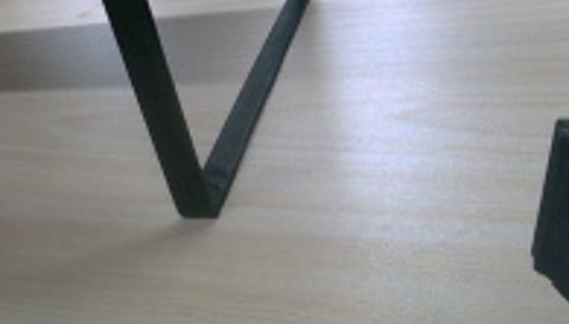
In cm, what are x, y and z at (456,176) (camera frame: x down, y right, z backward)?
(0.5, 6.6, -26.0)

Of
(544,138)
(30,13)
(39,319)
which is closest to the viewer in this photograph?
(39,319)

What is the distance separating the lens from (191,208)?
259 mm

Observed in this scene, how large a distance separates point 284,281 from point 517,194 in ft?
0.305

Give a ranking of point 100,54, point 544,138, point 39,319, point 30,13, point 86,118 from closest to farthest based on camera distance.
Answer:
point 39,319, point 544,138, point 86,118, point 100,54, point 30,13

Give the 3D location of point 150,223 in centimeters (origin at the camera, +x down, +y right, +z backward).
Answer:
(2.5, -5.6, -26.3)

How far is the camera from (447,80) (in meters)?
0.318

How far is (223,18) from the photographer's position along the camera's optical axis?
1.373 ft

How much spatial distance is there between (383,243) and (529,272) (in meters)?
0.047

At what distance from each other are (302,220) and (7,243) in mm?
126

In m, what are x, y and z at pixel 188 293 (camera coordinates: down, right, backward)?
(0.047, -0.035, -0.230)

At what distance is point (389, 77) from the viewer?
1.073 ft

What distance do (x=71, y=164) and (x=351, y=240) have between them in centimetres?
14.7

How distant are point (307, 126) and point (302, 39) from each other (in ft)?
0.305

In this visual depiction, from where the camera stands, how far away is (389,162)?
0.273 m

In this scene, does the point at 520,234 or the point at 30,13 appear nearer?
the point at 520,234

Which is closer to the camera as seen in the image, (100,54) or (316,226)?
(316,226)

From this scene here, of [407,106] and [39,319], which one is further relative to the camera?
[407,106]

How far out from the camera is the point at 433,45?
34.8 cm

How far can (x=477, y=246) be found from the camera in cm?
23.1

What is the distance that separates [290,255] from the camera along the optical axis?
23.8cm

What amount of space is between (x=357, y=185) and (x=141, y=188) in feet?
0.311

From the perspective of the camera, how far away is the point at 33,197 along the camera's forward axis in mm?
288
